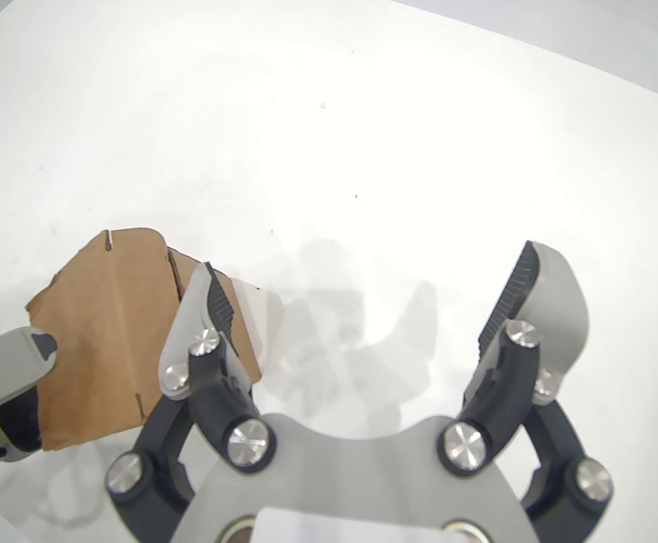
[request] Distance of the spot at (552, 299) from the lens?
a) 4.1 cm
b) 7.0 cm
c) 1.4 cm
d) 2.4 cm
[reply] b)
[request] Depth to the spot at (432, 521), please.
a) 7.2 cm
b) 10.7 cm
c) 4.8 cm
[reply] c)
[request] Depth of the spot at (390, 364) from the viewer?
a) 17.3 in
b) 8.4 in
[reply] b)
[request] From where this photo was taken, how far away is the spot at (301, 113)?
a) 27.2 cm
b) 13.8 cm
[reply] a)
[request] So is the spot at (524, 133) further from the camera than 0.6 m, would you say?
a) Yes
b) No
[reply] b)
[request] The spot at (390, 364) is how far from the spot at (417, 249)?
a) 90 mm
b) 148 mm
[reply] a)
